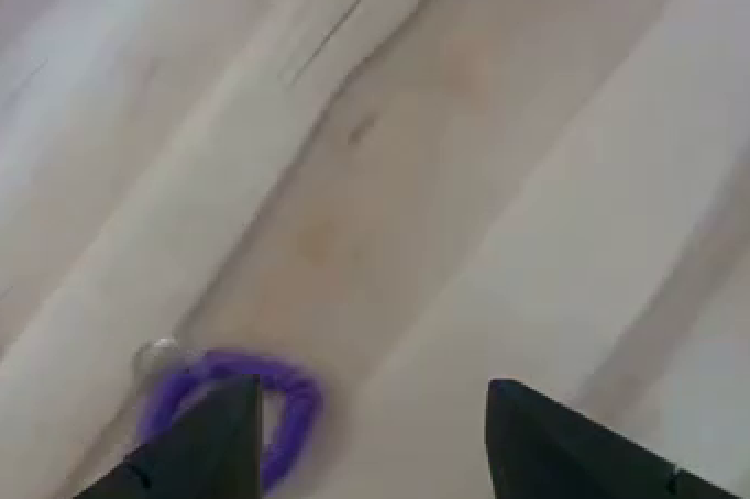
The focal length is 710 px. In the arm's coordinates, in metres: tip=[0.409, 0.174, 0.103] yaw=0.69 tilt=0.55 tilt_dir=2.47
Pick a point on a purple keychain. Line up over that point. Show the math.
Purple keychain: pixel (295, 379)
Going straight down, the gripper lands at: (398, 412)
Error right in the picture ≈ -0.028 m
Error up in the picture ≈ 0.009 m
Picture right, in the arm's axes = (cos(yaw), sin(yaw)) = (cos(0.69), sin(0.69)) = (0.771, 0.637)
Picture up, in the arm's axes = (-sin(yaw), cos(yaw)) = (-0.637, 0.771)
Move = error right × picture right + error up × picture up = -0.028 × (0.771, 0.637) + 0.009 × (-0.637, 0.771) = (-0.027, -0.011) m
Goal = tip + move = (0.409, 0.174) + (-0.027, -0.011) = (0.382, 0.163) m
Length of the move = √((-0.027)² + (-0.011)²) = 0.029 m
Already lined up (within 0.02 m)? 0.029 ≥ 0.02, so no
